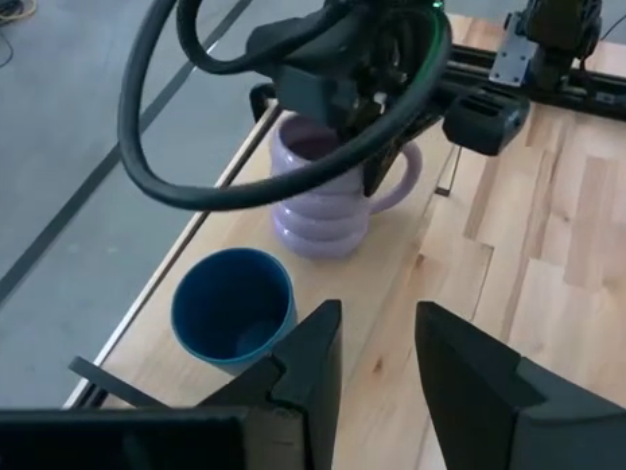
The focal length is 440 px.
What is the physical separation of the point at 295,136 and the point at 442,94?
0.127 metres

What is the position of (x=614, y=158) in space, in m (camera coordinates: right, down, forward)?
(0.428, -0.109, 0.590)

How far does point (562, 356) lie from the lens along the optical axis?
46.4 cm

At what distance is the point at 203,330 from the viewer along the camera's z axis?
0.310 m

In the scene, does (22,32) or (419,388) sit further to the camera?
(22,32)

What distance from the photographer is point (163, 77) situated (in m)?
2.100

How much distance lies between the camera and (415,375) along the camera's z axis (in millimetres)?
476

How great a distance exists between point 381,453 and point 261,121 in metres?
0.502

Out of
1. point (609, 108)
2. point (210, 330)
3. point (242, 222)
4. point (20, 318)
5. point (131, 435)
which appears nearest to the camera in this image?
point (131, 435)

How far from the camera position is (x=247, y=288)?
326 mm

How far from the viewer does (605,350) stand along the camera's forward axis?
0.461 m

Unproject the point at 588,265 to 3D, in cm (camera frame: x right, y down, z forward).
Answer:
(34.0, 3.8, 51.3)

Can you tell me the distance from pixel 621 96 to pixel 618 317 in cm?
34.9

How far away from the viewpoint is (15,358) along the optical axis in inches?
56.18

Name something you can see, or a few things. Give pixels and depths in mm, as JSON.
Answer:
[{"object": "mug", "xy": [326, 205], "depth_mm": 323}, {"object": "cup", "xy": [233, 309], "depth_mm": 337}]

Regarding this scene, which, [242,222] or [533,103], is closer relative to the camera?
[242,222]

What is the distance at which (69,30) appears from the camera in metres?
2.388

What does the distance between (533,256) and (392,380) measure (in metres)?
0.238
